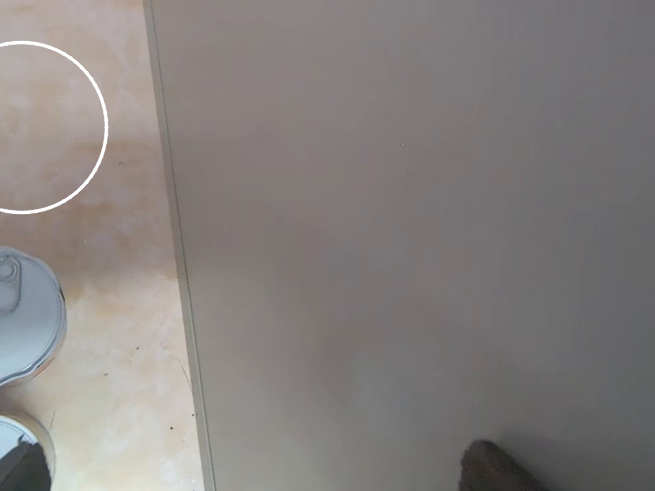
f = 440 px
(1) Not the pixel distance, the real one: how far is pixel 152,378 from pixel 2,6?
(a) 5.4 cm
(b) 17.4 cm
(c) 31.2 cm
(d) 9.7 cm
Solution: (c)
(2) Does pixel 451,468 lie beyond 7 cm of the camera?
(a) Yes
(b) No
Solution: (a)
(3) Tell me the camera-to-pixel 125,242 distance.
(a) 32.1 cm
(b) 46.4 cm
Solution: (a)
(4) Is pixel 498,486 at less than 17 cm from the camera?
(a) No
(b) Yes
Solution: (b)
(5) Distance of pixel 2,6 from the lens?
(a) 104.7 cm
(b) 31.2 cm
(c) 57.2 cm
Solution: (b)
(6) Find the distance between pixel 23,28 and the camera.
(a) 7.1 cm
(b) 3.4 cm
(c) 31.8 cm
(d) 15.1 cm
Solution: (c)
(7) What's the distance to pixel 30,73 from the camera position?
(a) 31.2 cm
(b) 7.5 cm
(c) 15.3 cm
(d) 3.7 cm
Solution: (a)
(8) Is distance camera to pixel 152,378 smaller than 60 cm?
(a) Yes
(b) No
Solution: (a)
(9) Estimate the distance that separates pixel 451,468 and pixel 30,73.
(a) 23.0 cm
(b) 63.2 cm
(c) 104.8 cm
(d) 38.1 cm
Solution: (d)
